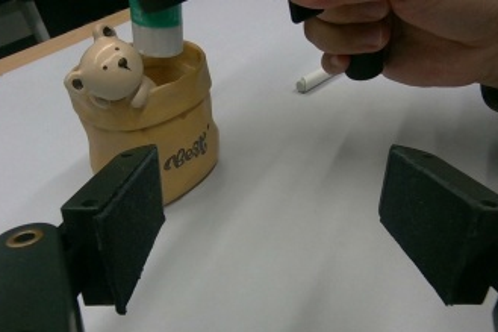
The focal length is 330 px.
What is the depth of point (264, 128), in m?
0.269
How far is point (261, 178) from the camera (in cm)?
22.8
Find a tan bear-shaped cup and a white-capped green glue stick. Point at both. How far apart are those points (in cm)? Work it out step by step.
Tan bear-shaped cup: pixel (140, 94), depth ≈ 15.7 cm
White-capped green glue stick: pixel (156, 26), depth ≈ 16.2 cm
Offset in the image plane ≈ 3.6 cm
Depth offset = 16.2 - 15.7 = 0.5 cm
Distance = √(offset in the image plane² + depth offset²) = √(3.6² + 0.5²) = 3.6 cm
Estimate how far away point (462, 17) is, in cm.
15.8
